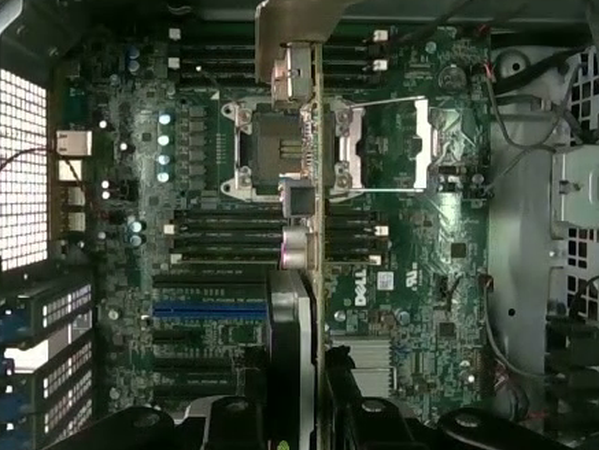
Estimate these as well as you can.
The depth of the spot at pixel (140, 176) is 0.387 meters.
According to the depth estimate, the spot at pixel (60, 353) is 0.324 meters from the camera.
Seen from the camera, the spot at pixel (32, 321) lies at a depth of 0.283 meters.
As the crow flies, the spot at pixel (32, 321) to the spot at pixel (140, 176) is 0.139 meters.
